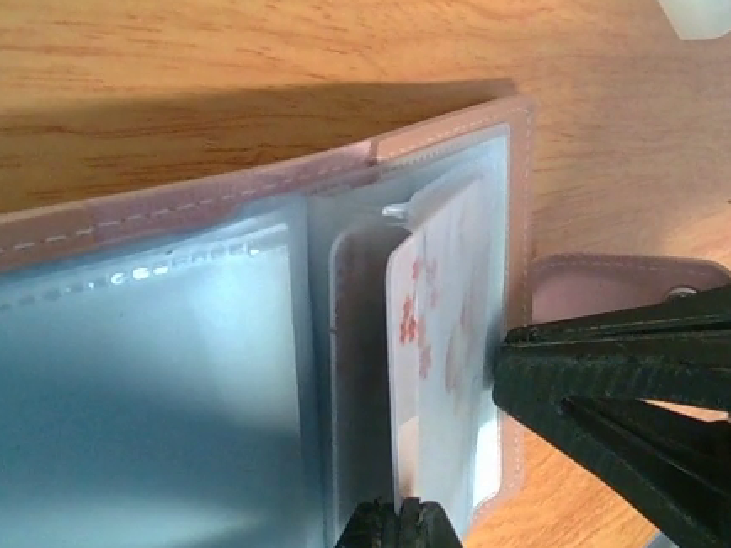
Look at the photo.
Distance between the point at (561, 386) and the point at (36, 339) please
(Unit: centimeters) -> Roughly 10.0 centimeters.
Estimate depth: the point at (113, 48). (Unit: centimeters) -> Close to 8.4 centimeters.
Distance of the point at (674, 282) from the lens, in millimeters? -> Roughly 153 millimeters from the viewpoint.
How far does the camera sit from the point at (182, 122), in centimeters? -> The depth is 9.2 centimeters.
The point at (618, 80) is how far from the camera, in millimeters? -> Its depth is about 176 millimeters.
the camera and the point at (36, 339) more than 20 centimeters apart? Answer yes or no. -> no
